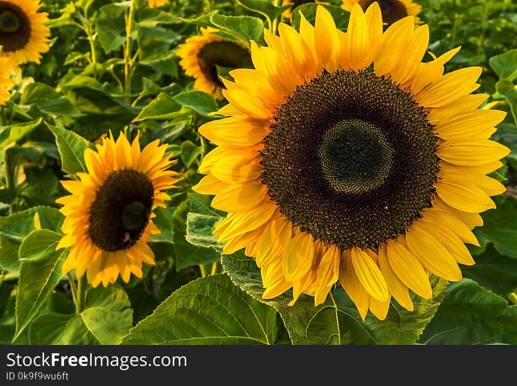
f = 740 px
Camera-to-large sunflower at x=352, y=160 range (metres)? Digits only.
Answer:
0.458
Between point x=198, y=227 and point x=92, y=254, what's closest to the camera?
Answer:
point x=198, y=227
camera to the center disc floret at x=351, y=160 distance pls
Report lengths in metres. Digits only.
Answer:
0.458
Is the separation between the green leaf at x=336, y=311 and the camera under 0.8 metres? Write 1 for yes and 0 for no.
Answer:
1
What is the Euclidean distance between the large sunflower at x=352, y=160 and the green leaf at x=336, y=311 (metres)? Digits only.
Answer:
0.095
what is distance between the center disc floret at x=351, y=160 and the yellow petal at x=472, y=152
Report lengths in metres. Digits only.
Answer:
0.072
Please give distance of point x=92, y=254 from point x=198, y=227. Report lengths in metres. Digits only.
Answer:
0.148
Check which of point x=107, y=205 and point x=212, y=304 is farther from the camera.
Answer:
point x=107, y=205
